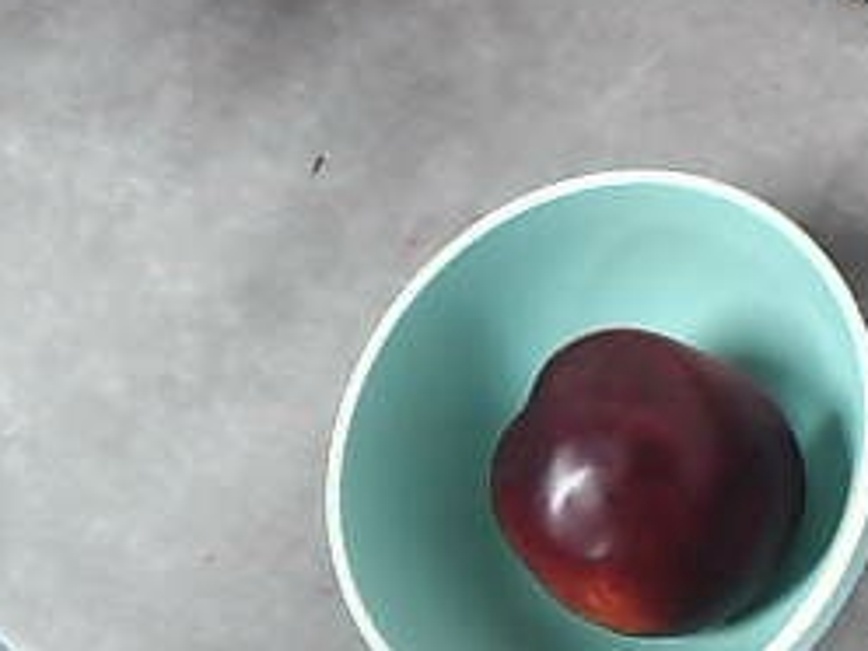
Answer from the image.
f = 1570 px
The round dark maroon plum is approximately 2.4 inches in width.
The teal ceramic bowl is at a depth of 13.2 inches.
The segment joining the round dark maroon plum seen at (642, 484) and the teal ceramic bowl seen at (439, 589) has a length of 2.4 inches.
